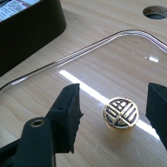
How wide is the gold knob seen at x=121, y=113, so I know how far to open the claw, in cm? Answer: Around 3.2 centimetres
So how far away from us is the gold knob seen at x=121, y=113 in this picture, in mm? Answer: Around 138 millimetres
